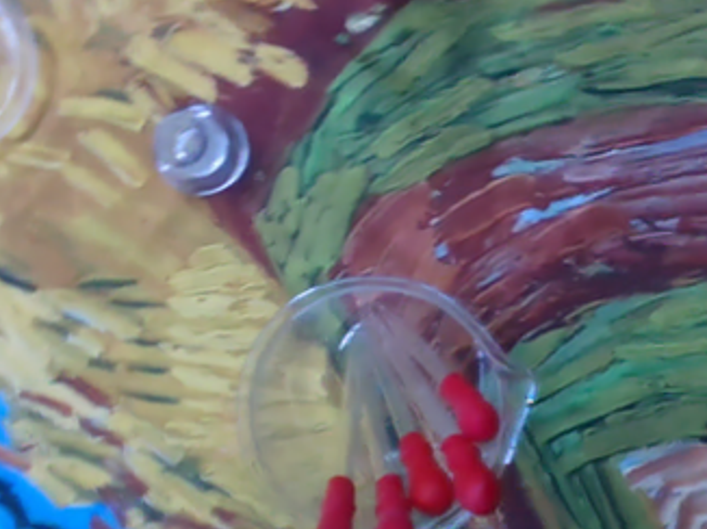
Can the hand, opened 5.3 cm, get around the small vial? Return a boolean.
True
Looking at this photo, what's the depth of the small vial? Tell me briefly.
About 40.6 cm from the camera.
